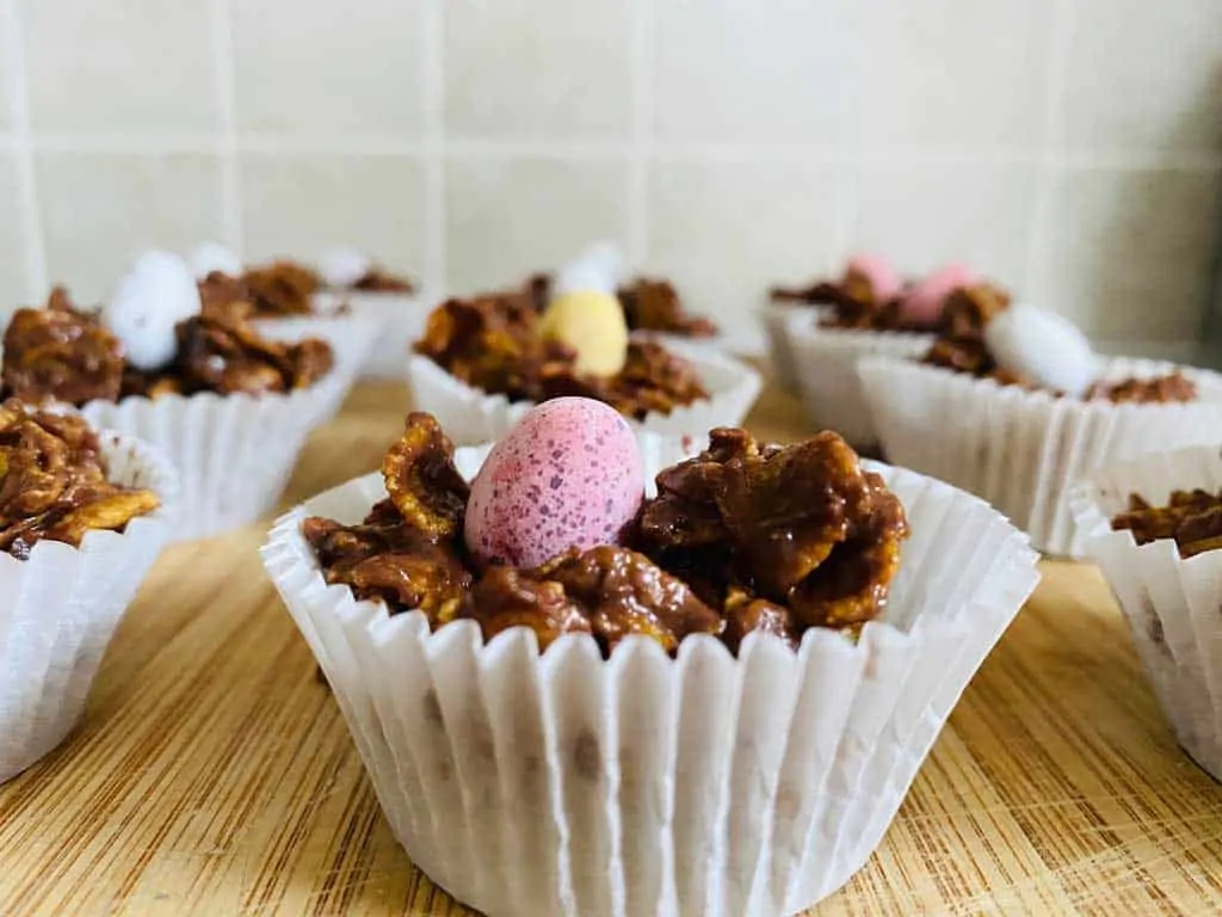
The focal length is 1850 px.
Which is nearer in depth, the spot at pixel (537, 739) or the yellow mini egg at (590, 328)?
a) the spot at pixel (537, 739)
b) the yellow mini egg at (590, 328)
a) the spot at pixel (537, 739)
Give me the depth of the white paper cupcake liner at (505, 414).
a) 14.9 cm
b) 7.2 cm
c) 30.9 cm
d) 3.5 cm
c) 30.9 cm
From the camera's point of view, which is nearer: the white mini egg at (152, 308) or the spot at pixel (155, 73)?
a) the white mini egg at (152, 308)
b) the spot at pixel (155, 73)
a) the white mini egg at (152, 308)
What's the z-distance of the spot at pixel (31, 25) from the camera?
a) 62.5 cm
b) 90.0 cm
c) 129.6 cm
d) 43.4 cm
d) 43.4 cm
